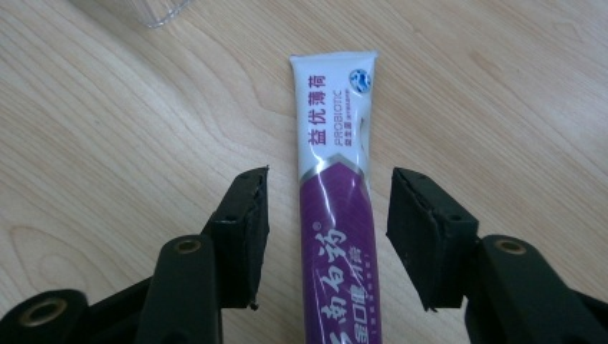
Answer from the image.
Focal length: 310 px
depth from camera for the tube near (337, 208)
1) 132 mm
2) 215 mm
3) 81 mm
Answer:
1) 132 mm
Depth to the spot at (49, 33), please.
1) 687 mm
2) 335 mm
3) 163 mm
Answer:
3) 163 mm
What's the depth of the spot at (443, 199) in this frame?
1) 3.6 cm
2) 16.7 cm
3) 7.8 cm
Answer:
3) 7.8 cm
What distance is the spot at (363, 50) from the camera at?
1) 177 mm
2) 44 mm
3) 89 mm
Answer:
1) 177 mm
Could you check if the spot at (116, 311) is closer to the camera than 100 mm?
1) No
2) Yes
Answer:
2) Yes
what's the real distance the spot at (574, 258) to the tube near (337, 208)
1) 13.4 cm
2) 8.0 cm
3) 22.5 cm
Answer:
1) 13.4 cm
